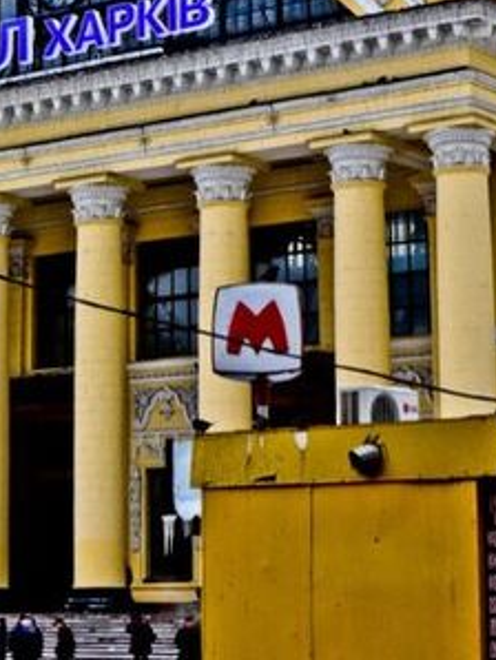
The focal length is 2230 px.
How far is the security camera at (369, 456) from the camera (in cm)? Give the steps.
Edge pixels: (368, 435), (368, 478)
Real span ≈ 30.2 cm
Apparent span = 478 − 435 = 43 px
Distance = focal length × real span ÷ apparent span = 2230 × 30.2 ÷ 43 = 1566.2 cm
